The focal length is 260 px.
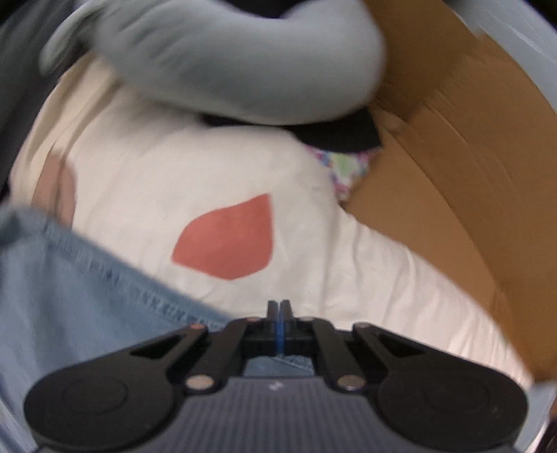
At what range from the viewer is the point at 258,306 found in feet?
0.471

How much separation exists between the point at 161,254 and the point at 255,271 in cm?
5.3

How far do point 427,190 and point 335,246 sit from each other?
0.526 feet

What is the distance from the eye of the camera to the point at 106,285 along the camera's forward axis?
120 millimetres

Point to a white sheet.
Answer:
(313, 216)

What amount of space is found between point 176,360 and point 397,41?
0.335 metres

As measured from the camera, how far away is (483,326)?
19.3cm

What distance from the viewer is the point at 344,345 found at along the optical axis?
7.9 cm

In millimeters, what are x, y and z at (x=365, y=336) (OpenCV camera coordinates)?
(31, 34, 84)

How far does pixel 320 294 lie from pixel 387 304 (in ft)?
0.189

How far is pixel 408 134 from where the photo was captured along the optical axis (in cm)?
26.9

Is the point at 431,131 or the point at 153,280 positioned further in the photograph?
the point at 431,131

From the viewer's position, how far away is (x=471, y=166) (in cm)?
24.1

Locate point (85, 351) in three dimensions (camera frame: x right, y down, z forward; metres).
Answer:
(-0.117, 0.067, 0.112)

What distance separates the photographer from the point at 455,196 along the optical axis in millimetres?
269

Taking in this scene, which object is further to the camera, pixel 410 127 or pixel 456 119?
pixel 410 127

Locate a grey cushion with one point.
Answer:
(244, 59)

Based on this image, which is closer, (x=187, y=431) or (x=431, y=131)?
(x=187, y=431)

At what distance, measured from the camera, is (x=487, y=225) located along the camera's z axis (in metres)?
0.253
